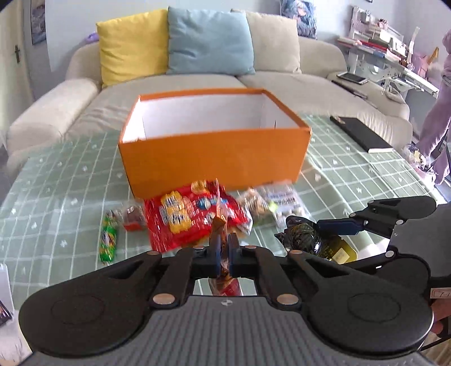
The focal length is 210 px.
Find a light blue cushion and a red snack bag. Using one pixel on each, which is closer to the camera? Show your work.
Light blue cushion: pixel (207, 41), depth ≈ 83.1 cm
Red snack bag: pixel (179, 218), depth ≈ 25.0 cm
Compare the depths: 25.0 < 83.1
Answer: red snack bag
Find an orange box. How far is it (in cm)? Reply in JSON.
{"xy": [241, 137], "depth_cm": 28.4}
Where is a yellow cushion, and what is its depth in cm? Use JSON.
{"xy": [134, 43], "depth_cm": 79.2}
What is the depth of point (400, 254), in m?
0.106
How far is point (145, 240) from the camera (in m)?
0.275
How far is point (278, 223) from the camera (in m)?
0.297
